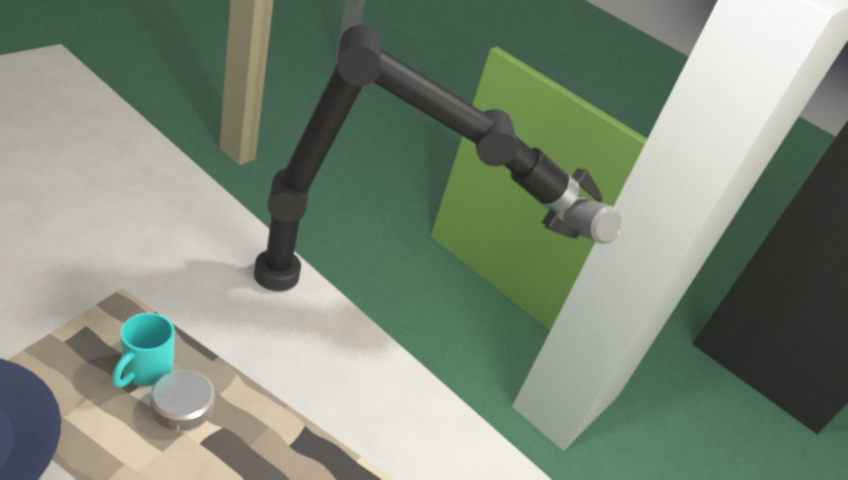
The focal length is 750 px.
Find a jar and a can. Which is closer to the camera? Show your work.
Jar: pixel (593, 220), depth ≈ 118.1 cm
Can: pixel (182, 400), depth ≈ 102.8 cm
Compare the depths: 102.8 < 118.1
Closer to the camera: can
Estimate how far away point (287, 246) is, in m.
1.228
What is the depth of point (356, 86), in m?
1.042
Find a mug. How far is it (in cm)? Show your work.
Location: (145, 360)
Edge pixels: (143, 314), (143, 385)
Size in pixels = 385 − 314 = 71 px
True size ≈ 10.0 cm
Depth = focal length × true size / size in pixels = 750 × 10.0 / 71 = 105.6 cm
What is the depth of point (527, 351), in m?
2.555
